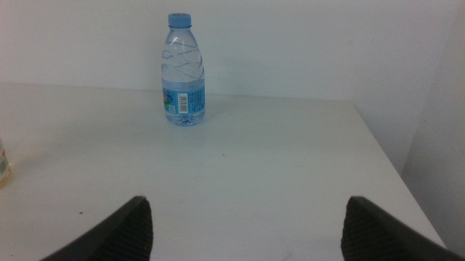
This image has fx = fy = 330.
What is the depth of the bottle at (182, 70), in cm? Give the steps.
Actual size ≈ 16.8 cm
Endpoints: (180, 14), (185, 125)
Size in pixels = √((185 - 180)² + (125 - 14)²) = 111 px
Depth = focal length × actual size / size in pixels = 330 × 16.8 / 111 = 49.9 cm
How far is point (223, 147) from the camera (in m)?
0.477
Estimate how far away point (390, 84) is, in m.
0.633
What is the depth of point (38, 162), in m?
0.423
